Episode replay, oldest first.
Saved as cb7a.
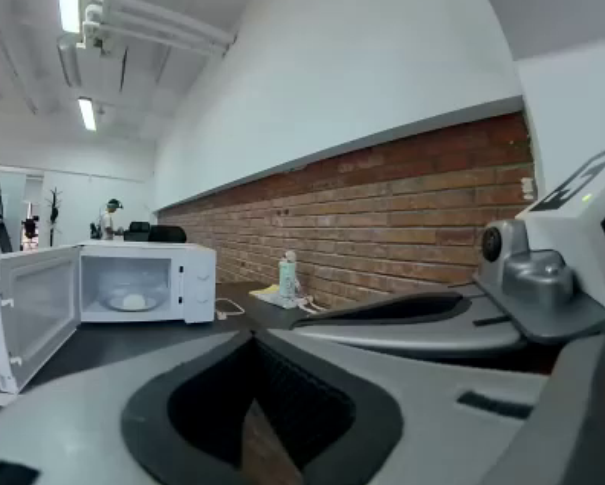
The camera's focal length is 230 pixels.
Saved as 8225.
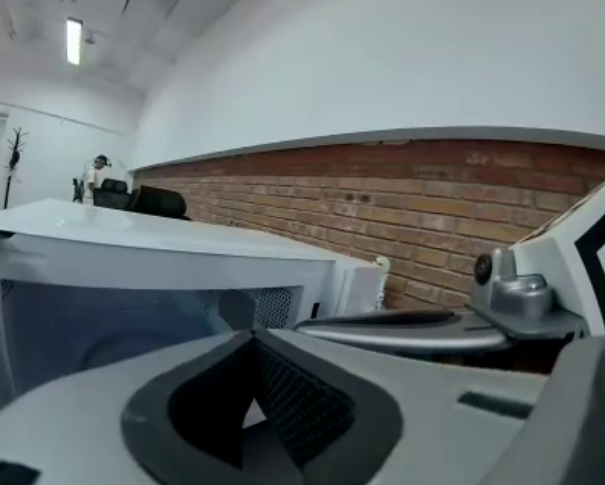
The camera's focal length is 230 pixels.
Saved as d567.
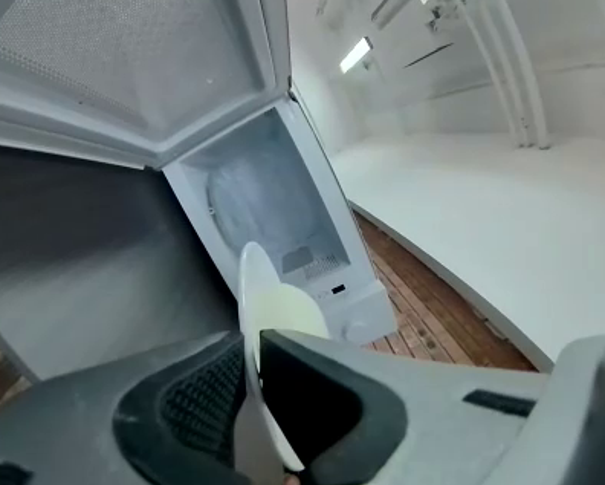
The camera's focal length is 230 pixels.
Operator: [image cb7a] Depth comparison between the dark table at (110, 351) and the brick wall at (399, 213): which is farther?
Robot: The brick wall is the more distant one.
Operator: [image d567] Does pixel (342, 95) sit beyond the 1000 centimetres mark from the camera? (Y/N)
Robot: N
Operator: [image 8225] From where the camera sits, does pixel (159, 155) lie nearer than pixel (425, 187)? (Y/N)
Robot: N
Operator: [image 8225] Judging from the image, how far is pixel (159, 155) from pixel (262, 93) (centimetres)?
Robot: They're about 176.5 centimetres apart.
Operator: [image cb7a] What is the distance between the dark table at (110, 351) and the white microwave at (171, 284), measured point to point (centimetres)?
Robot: Straight line: 28.3 centimetres.
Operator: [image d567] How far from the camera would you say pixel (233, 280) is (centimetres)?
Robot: Roughly 39.1 centimetres from the viewpoint.
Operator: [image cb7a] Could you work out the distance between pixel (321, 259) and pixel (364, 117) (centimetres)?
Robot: Somewhere around 64.7 centimetres.
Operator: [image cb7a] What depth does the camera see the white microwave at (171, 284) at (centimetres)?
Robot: Approximately 66.9 centimetres.
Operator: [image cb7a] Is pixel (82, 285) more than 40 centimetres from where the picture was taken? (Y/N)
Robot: Y
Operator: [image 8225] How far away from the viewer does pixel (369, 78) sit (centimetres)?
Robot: Approximately 80.6 centimetres.
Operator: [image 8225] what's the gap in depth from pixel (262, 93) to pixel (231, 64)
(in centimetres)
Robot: Estimated 24.3 centimetres.
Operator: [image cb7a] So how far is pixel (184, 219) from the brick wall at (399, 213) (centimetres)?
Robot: approx 275.8 centimetres
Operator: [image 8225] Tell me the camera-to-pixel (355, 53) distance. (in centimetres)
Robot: 83.8 centimetres, roughly.
